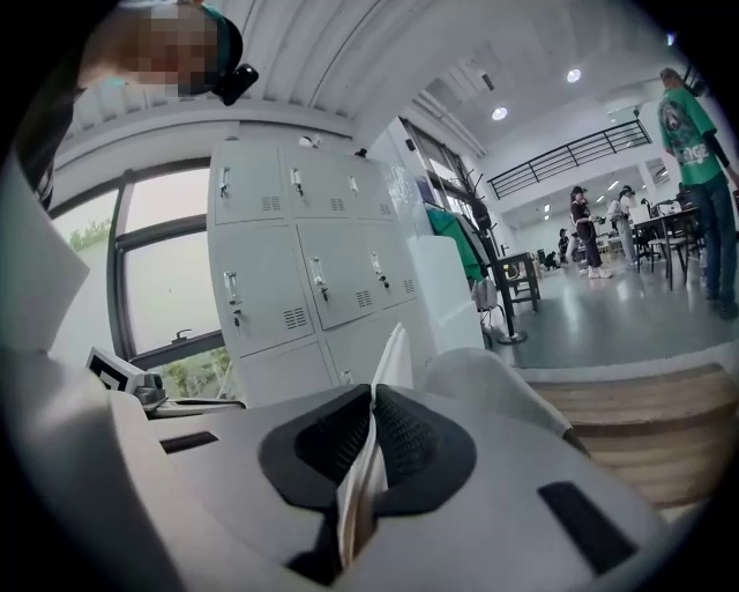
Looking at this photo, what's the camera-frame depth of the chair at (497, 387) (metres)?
0.42 m
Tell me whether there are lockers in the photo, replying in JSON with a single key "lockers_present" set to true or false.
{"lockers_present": true}
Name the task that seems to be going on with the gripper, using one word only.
Grasping
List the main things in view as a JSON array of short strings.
["lockers", "window", "black gripper jaws", "white cloth-like item", "people", "tables", "chairs", "balcony railing", "ceiling lights"]
